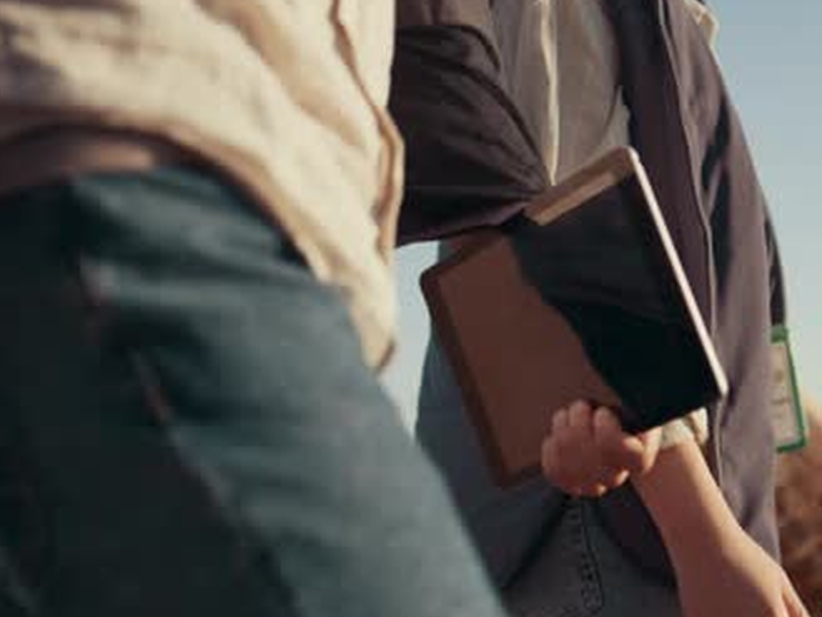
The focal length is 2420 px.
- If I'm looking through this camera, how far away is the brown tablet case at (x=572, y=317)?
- 2.05 meters
